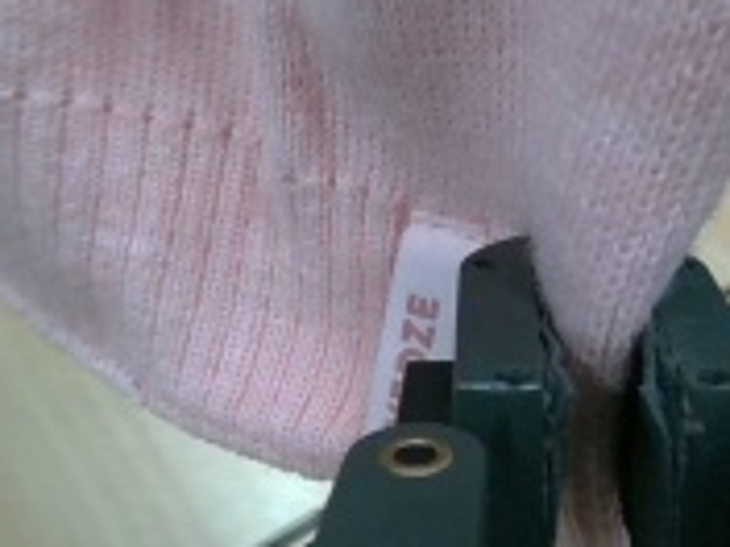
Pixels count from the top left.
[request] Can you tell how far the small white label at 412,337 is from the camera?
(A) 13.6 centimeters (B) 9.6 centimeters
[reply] A
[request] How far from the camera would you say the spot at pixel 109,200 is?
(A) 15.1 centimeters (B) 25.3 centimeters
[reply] A
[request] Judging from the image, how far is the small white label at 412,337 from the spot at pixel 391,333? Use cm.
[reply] 0.6 centimeters
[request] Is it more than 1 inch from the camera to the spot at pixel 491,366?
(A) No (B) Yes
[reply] B
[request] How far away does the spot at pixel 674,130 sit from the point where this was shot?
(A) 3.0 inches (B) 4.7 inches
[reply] A
